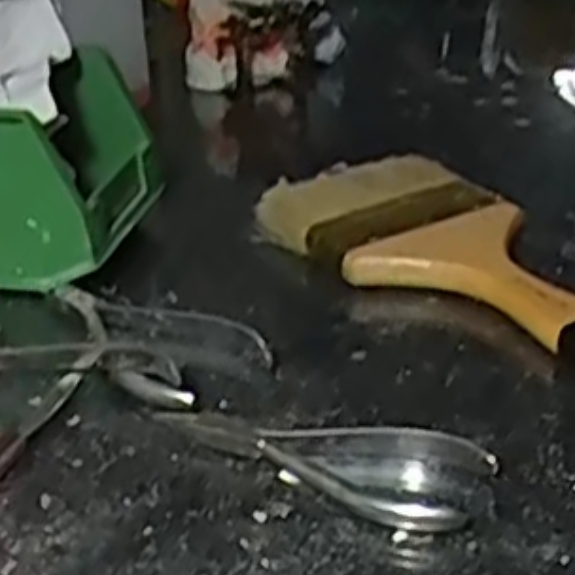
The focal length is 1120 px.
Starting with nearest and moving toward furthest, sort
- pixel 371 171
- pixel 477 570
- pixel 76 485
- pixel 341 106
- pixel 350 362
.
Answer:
1. pixel 477 570
2. pixel 76 485
3. pixel 350 362
4. pixel 371 171
5. pixel 341 106

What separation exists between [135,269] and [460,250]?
7.75 inches

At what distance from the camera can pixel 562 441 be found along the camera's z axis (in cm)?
40.5

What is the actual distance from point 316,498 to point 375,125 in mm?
445

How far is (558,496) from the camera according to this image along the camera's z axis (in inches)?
14.78

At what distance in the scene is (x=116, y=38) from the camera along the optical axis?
734mm

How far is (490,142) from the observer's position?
70.8cm

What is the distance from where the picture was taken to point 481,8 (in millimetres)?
1462

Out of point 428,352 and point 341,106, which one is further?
point 341,106

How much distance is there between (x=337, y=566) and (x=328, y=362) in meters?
0.129

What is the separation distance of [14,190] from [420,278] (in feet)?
0.612

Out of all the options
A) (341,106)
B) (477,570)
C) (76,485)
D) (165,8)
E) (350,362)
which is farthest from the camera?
(165,8)

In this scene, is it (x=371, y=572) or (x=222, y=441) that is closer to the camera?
(x=371, y=572)

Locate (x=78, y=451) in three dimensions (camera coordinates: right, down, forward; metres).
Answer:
(-0.078, 0.060, 0.410)

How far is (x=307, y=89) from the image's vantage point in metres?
0.812

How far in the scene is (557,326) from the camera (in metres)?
0.457

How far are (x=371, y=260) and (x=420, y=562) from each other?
0.192m

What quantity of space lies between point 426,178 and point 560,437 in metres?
0.213

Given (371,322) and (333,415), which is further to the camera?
(371,322)

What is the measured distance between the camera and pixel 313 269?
0.545m

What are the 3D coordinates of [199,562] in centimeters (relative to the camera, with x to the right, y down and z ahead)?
(-2.8, 8.8, 35.1)

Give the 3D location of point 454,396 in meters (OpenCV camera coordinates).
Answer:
(0.065, 0.042, 0.432)

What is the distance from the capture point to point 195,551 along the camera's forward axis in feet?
1.167
